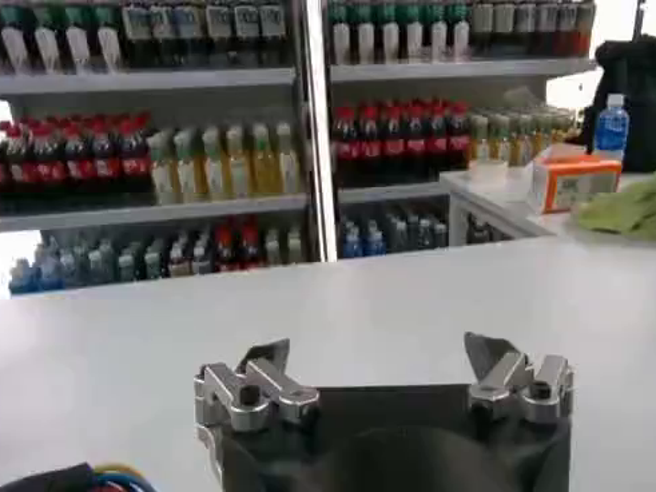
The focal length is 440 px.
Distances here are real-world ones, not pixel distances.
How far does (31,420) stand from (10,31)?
121.4cm

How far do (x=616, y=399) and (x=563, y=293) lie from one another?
18.8 centimetres

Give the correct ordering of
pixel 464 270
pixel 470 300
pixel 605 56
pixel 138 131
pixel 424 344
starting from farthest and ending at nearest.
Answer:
1. pixel 138 131
2. pixel 605 56
3. pixel 464 270
4. pixel 470 300
5. pixel 424 344

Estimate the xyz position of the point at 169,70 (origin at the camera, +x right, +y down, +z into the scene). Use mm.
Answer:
(-431, -478, 1255)

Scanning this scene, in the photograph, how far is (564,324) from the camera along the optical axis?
42.9cm

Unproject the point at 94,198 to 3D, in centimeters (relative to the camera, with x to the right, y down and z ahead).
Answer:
(-66.4, -13.4, 132.8)

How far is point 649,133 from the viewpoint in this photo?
1.074 meters

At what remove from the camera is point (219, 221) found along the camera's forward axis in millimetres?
1551

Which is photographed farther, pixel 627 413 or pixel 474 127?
pixel 474 127

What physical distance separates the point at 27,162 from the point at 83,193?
149 mm

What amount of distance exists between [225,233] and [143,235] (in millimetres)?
329

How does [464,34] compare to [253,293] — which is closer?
[253,293]

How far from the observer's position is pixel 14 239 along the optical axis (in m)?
1.644

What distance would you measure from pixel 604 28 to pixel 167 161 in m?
1.865

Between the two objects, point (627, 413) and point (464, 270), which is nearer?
point (627, 413)

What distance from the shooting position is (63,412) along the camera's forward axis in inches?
14.51

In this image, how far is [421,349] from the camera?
409 millimetres

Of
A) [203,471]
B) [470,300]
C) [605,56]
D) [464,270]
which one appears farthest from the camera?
[605,56]

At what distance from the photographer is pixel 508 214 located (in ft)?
2.830

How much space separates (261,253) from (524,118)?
3.116ft

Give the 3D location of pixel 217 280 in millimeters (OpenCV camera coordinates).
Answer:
(-145, 45, 601)

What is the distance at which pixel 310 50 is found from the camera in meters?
1.111

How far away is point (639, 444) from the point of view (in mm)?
279
